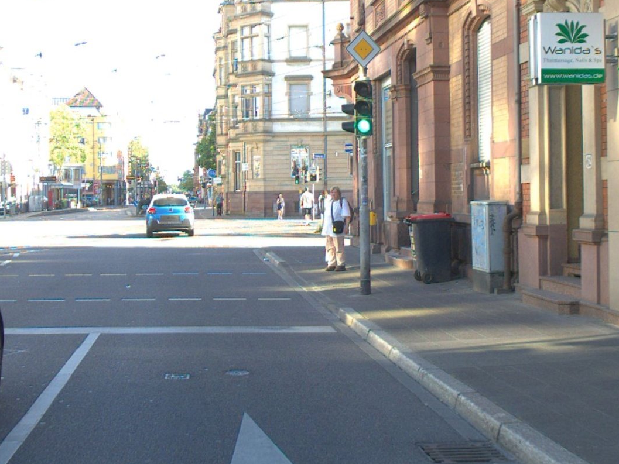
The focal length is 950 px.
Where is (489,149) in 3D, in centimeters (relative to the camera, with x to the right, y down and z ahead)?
(295, -129, 1553)

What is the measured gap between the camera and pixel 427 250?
15.6 m

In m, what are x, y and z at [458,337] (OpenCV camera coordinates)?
(1.56, 1.06, 10.04)

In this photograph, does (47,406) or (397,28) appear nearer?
(47,406)

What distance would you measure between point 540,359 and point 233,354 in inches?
119

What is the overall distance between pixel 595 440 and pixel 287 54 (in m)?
60.2

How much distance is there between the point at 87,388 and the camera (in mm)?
7831

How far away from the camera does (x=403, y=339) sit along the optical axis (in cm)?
1000

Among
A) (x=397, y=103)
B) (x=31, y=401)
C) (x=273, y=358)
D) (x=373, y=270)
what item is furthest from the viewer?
(x=397, y=103)

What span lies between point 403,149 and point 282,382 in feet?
39.9

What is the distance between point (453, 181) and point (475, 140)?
3.81 feet

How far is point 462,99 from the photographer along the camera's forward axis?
16.2 metres

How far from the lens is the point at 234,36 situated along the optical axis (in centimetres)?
7113

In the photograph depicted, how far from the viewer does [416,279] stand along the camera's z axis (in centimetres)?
1630

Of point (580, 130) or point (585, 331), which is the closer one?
point (585, 331)

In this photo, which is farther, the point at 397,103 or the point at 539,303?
the point at 397,103

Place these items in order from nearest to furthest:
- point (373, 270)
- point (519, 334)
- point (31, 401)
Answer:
1. point (31, 401)
2. point (519, 334)
3. point (373, 270)

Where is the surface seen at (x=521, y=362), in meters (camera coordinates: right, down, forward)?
(1.87, 1.10, 8.45)

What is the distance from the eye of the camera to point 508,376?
784 cm

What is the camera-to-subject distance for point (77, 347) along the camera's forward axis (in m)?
9.85

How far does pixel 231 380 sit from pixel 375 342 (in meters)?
2.56

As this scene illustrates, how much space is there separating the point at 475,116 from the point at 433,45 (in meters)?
1.69

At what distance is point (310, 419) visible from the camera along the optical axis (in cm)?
691
